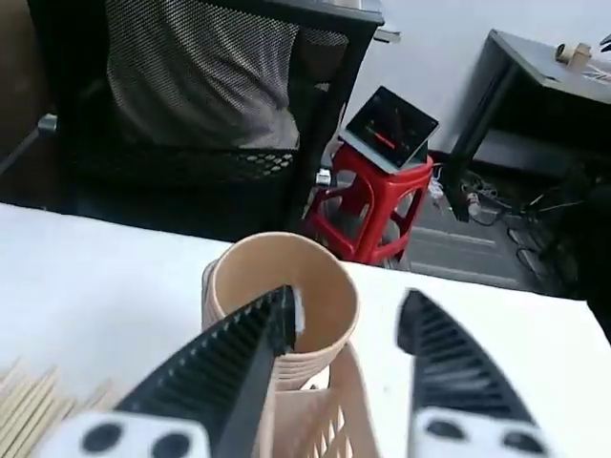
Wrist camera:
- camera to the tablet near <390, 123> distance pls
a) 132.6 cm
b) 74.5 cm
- a)
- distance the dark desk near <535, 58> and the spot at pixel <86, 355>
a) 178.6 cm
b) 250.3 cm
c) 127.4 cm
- a)
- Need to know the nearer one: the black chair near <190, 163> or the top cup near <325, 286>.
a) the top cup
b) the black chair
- a)
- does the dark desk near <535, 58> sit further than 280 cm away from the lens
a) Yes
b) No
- b)
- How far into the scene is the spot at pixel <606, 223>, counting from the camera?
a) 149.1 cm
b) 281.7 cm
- a)
